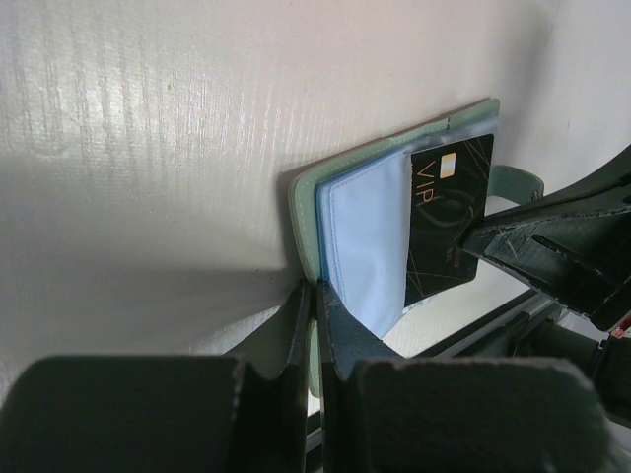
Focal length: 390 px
**Not the pixel distance, the real one: how far is the point at (98, 83) from the point at (418, 435), in cm?**
9.0

**If you measured from the camera, would the point at (418, 435) or the point at (98, 83) be closer?**
point at (418, 435)

**Where along the depth axis is the point at (585, 347), counting from the camera, in cm?**
43.0

**Which has the larger distance to the camera, the point at (595, 41) or the point at (3, 308)?**
point at (595, 41)

